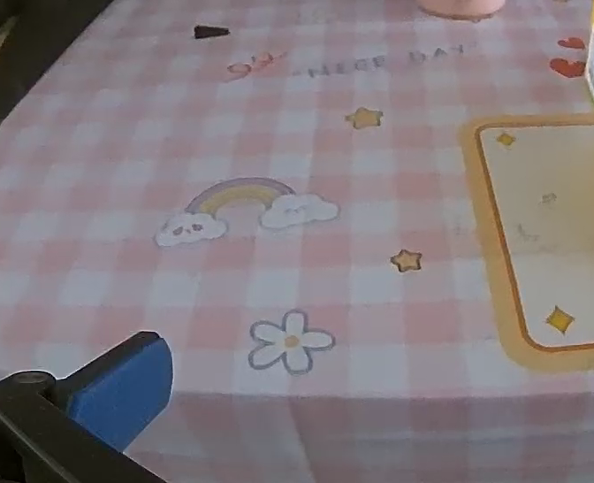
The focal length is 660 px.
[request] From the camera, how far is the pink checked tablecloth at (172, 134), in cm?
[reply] approx. 45.7 cm
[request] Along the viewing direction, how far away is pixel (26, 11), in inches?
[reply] approx. 24.0 in
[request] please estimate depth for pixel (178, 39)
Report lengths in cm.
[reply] approx. 58.4 cm
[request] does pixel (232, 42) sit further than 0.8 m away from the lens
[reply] nope
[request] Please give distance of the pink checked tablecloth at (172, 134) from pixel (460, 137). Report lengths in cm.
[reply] approx. 19.8 cm
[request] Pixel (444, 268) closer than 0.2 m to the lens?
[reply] nope
